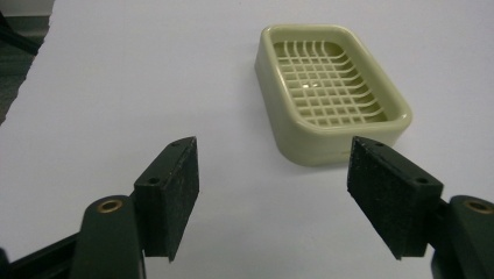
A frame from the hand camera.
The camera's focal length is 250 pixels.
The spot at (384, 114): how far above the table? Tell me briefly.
It's 0.8 in up.
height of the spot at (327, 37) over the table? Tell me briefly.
Its height is 1.0 in.
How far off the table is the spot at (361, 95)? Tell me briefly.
Its height is 0.7 in.
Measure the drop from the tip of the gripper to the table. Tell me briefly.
The tips are 1.9 in up.
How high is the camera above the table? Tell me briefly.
It's 5.6 in up.
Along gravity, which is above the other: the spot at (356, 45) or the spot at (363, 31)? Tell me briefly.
The spot at (356, 45) is higher.
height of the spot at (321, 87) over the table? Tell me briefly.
It's 0.7 in up.
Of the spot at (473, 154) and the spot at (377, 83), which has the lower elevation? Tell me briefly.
The spot at (473, 154) is lower.
